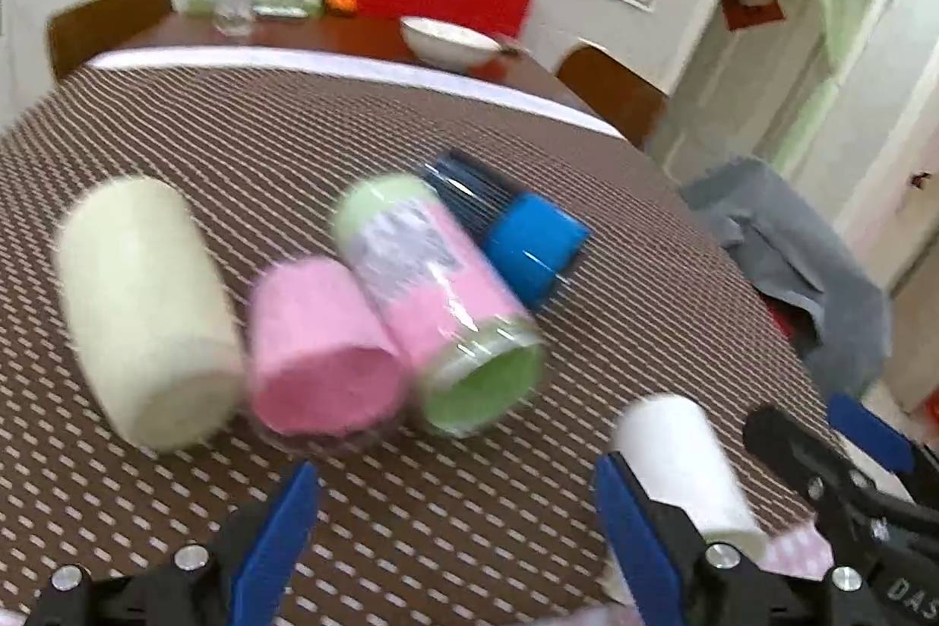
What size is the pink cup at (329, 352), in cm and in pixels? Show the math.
Real size ~ 7.9 cm
Opposite edges: (329, 259), (329, 436)
Apparent size = 436 - 259 = 177 px
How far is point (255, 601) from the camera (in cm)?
7.1
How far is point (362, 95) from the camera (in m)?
0.485
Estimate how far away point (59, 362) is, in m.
0.179
